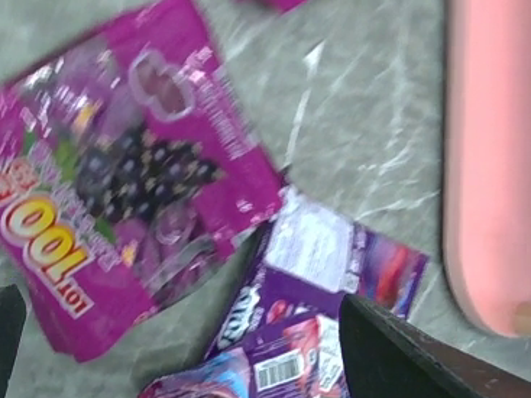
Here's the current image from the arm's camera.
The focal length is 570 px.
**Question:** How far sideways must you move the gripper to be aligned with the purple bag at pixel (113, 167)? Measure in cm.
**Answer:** 3.9 to the left

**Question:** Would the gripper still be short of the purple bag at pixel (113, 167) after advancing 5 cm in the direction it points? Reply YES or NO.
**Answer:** YES

